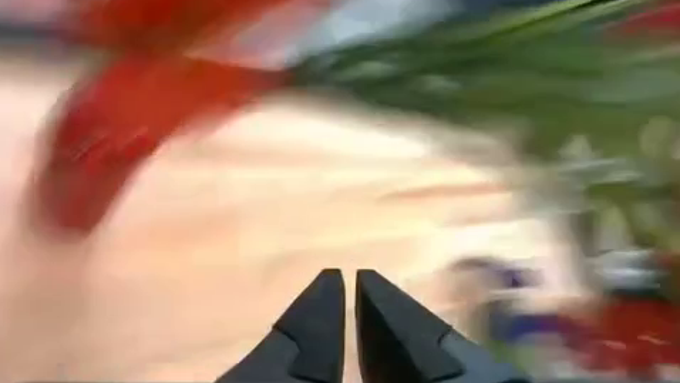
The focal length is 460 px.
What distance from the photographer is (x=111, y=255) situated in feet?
1.01

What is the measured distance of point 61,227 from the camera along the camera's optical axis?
293 mm

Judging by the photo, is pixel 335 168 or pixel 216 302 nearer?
pixel 216 302

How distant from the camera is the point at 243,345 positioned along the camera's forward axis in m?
0.34

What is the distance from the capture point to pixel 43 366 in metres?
0.26

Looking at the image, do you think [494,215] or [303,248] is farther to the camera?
[494,215]

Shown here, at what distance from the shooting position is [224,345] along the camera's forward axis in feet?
1.09

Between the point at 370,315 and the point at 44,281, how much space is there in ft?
0.90

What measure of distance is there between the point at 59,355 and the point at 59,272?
52mm

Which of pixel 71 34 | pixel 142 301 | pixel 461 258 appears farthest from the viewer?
pixel 461 258

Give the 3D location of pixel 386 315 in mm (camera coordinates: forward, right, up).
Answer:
(79, 8, -21)

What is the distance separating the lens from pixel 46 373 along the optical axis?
25.6 cm

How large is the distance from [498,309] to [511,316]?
25 mm

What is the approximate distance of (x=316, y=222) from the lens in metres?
0.44

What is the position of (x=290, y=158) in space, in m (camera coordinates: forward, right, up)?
(0.450, -0.049, 0.032)

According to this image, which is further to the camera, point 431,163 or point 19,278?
point 431,163

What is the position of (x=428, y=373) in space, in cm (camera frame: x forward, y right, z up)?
(6.0, 1.2, -2.4)

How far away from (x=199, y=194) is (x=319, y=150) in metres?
0.15

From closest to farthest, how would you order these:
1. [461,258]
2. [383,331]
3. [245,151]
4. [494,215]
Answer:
[383,331]
[245,151]
[461,258]
[494,215]

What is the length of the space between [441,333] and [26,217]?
30.5 centimetres

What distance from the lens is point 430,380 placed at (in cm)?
5.9

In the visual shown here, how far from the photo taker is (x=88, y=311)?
284 millimetres

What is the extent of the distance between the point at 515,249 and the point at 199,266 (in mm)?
454
